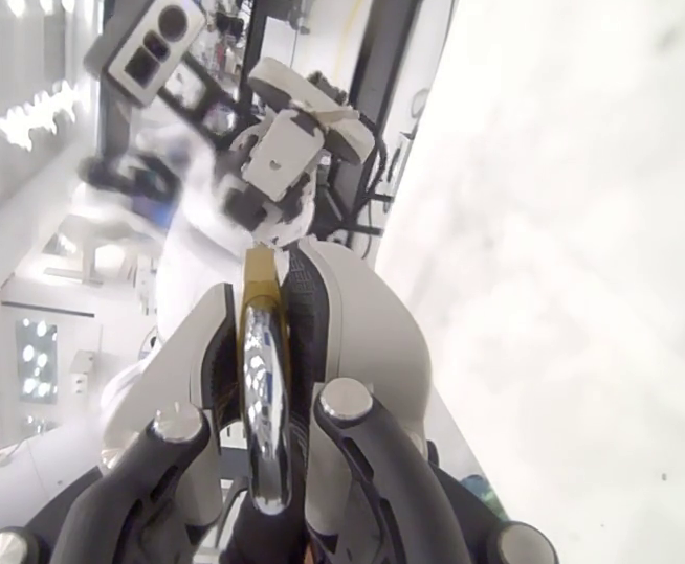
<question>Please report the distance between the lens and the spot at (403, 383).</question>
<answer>about 10.3 cm</answer>
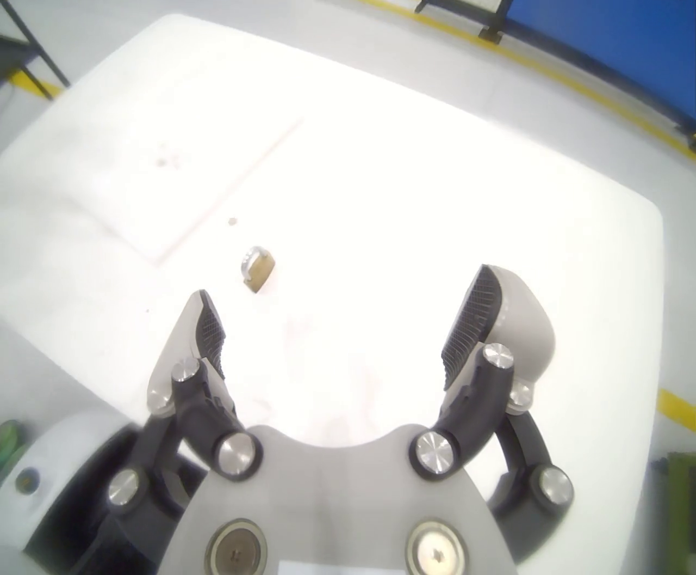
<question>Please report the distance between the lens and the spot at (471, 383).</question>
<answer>about 7.0 cm</answer>
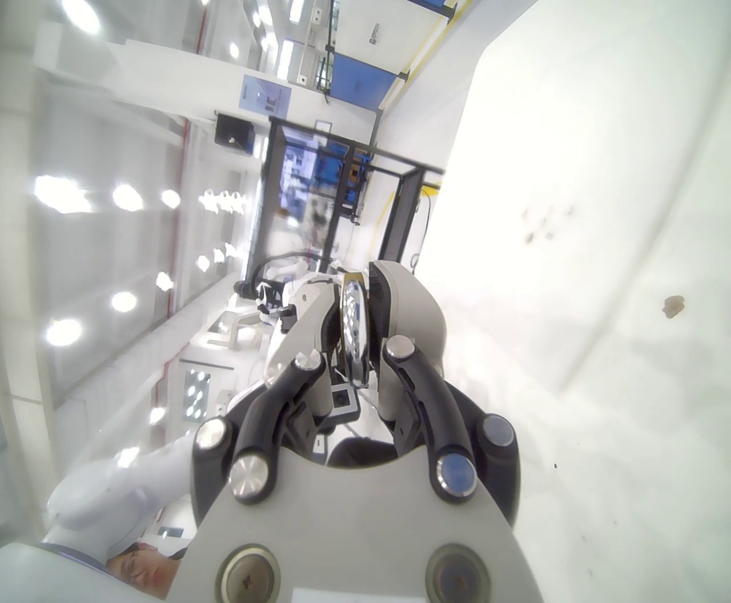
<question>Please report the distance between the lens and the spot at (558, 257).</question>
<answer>about 24.3 cm</answer>
